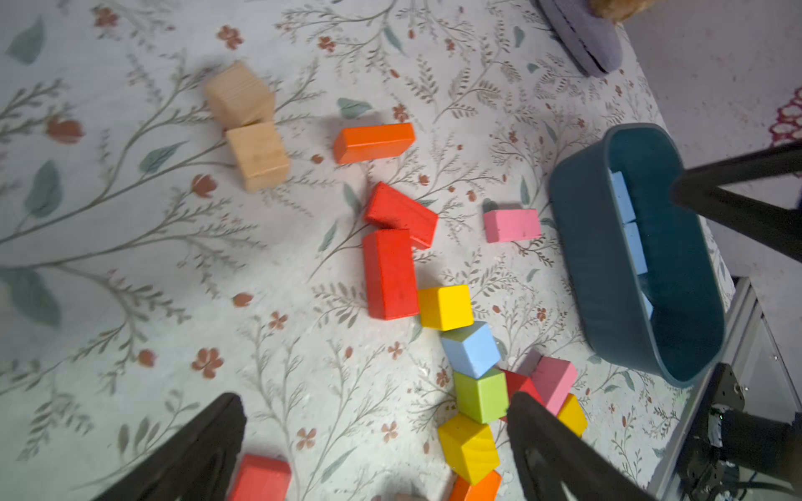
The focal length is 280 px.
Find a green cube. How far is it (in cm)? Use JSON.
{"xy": [481, 395], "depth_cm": 21.0}
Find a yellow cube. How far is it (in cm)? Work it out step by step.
Position in the image: (444, 307)
Opposite edges: (443, 287), (448, 330)
Apparent span = sqrt((448 - 443)^2 + (330 - 287)^2) = 43 px
Physical span ≈ 3.0 cm
Depth = focal length * physical span / apparent span = 280 * 3.0 / 43 = 19.5 cm
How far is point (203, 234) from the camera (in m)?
0.173
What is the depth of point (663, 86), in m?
0.502
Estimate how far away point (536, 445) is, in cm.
7.7
